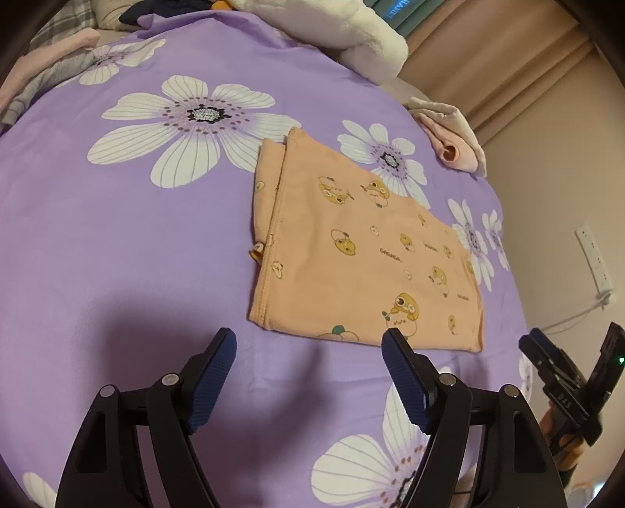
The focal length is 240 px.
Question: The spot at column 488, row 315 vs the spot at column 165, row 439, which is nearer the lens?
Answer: The spot at column 165, row 439

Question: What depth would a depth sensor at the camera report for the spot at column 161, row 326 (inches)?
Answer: 4.7 in

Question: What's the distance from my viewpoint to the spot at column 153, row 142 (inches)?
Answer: 6.6 in

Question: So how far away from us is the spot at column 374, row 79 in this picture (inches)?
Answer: 16.9 in

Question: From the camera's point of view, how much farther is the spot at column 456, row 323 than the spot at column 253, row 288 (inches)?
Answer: 3.8 in

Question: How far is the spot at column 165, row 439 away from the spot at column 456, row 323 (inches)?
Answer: 12.3 in

